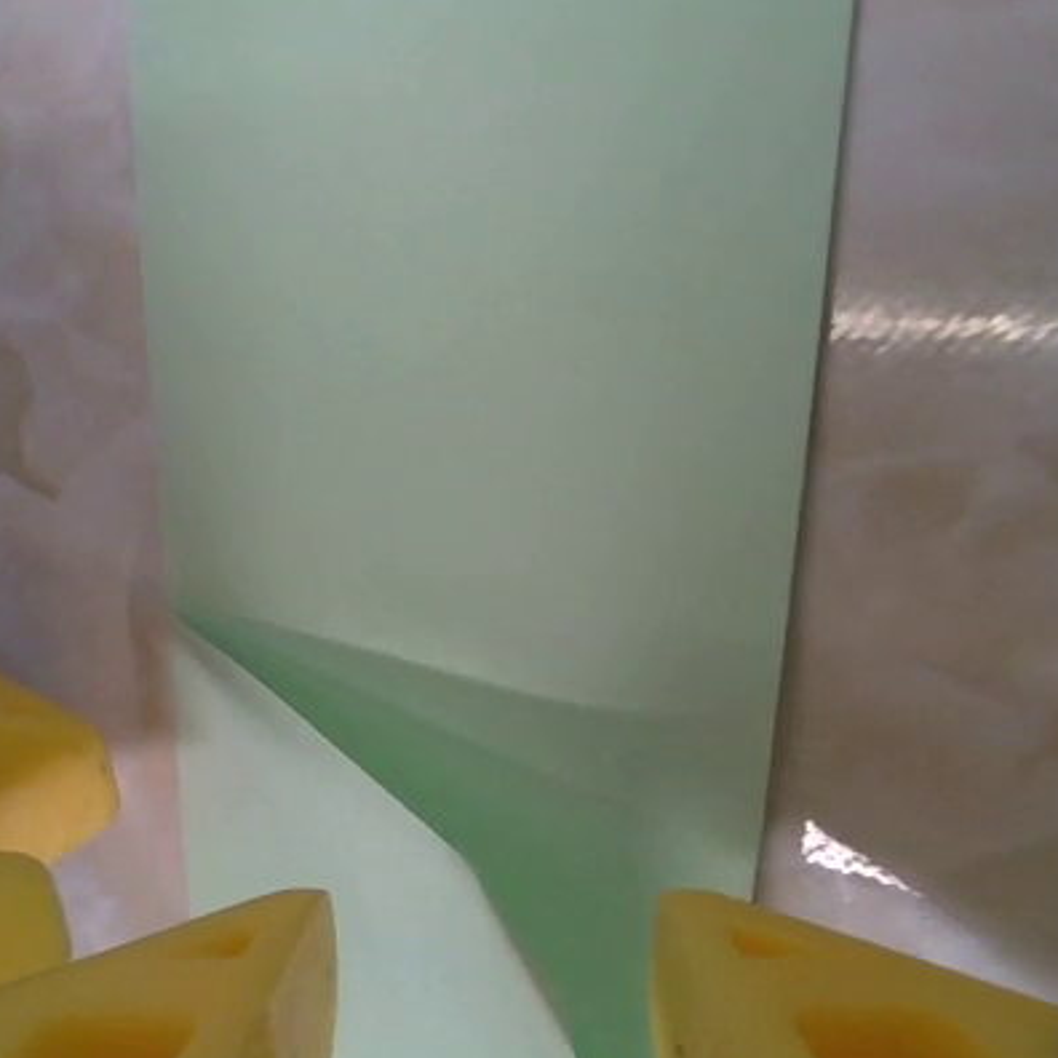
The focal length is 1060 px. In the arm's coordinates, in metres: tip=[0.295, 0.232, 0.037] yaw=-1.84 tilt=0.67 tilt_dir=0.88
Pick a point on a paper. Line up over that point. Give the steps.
Paper: pixel (484, 156)
Going straight down, the gripper lands at: (635, 830)
Offset right in the picture: about -0.017 m
Offset up in the picture: about 0.071 m
Picture right, in the arm's axes = (cos(yaw), sin(yaw)) = (cos(-1.84), sin(-1.84)) = (-0.266, -0.964)
Picture up, in the arm's axes = (-sin(yaw), cos(yaw)) = (0.964, -0.266)
Move = offset right * picture right + offset up * picture up = -0.017 * (-0.266, -0.964) + 0.071 * (0.964, -0.266) = (0.073, -0.002) m
Goal = tip + move = (0.295, 0.232) + (0.073, -0.002) = (0.368, 0.230) m
Length of the move = sqrt(0.073^2 + (-0.002)^2) = 0.073 m
Lined up already (within 0.02 m)? 0.073 >= 0.02, so no
